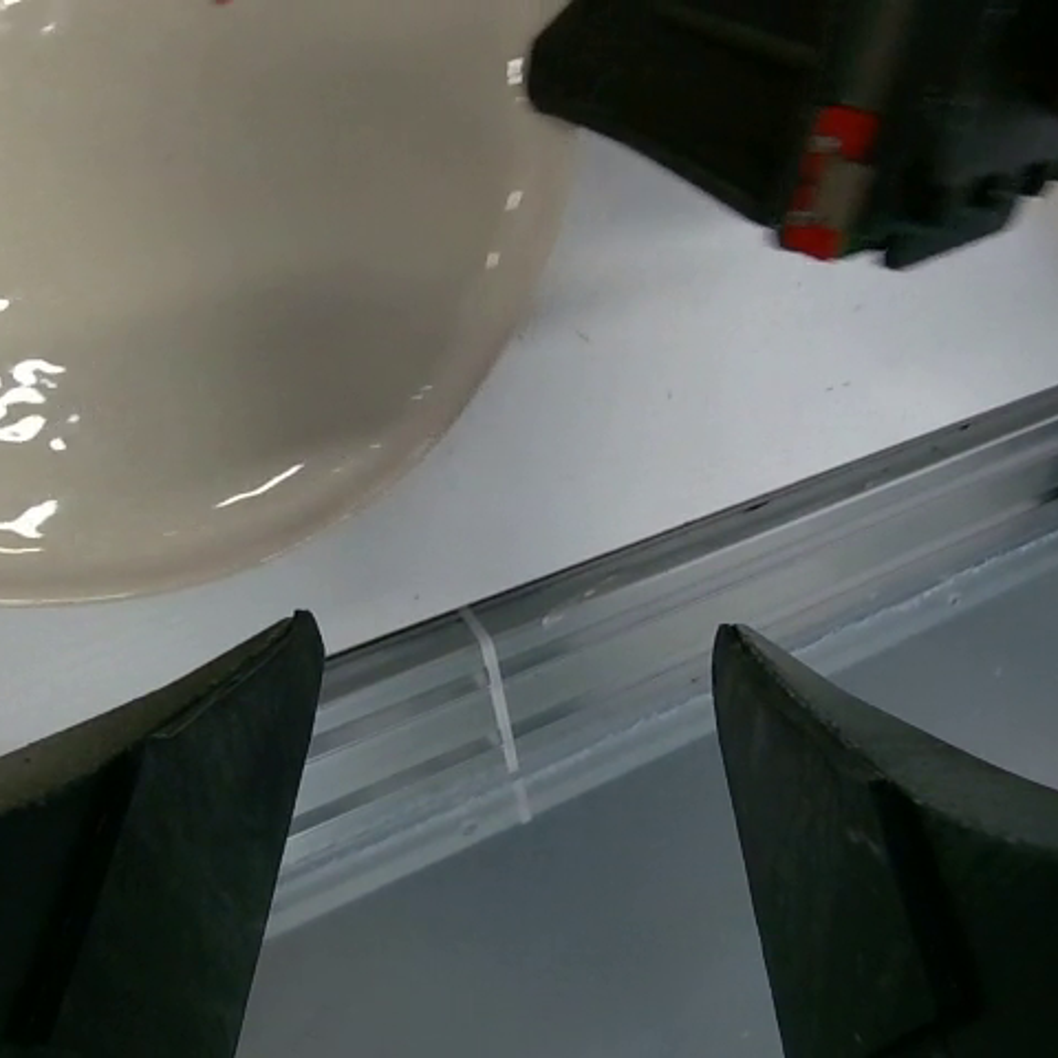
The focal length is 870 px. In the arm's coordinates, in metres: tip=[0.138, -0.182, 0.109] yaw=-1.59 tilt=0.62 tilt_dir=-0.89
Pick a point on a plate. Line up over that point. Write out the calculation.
Plate: pixel (190, 258)
Where the gripper would land: (346, 436)
Offset right in the picture ≈ -0.031 m
Offset up in the picture ≈ 0.048 m
Picture right, in the arm's axes = (cos(yaw), sin(yaw)) = (cos(-1.59), sin(-1.59)) = (-0.019, -1.000)
Picture up, in the arm's axes = (-sin(yaw), cos(yaw)) = (1.000, -0.019)
Move = offset right × picture right + offset up × picture up = -0.031 × (-0.019, -1.000) + 0.048 × (1.000, -0.019) = (0.049, 0.030) m
New position = tip + move = (0.138, -0.182) + (0.049, 0.030) = (0.187, -0.152) m
Length of the move = √(0.049² + 0.030²) = 0.057 m
Lined up before moving (within 0.02 m)? 0.057 ≥ 0.02, so no
